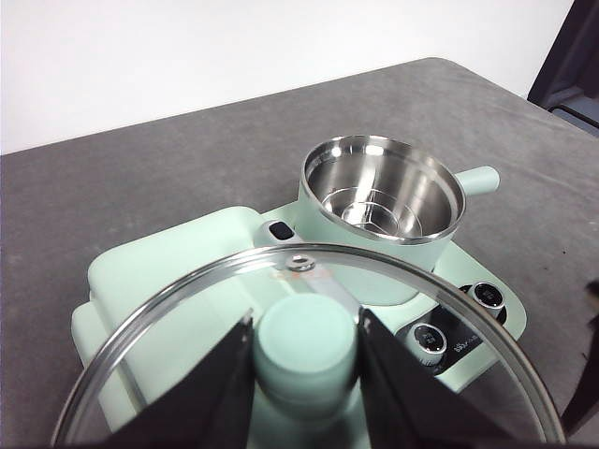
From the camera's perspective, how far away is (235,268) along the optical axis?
17.6cm

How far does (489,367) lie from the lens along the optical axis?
1.262 ft

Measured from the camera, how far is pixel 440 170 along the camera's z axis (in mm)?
439

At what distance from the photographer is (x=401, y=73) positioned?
0.93m

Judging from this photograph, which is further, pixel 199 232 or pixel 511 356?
pixel 199 232

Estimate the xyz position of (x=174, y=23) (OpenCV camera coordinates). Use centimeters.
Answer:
(-18.9, -28.8, 61.1)

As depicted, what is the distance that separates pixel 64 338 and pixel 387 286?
0.30m

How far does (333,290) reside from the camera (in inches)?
11.97

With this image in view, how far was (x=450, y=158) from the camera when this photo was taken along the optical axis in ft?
2.34

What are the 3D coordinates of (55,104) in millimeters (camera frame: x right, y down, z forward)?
(-341, -164, 581)

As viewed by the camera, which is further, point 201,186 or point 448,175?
point 201,186

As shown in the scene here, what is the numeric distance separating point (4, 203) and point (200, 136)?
0.900 feet

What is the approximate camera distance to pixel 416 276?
0.565 feet

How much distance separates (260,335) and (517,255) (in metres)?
0.54

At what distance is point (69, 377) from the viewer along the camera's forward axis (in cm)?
37.5

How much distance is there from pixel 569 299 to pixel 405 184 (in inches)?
10.12

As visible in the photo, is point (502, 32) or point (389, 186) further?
point (502, 32)
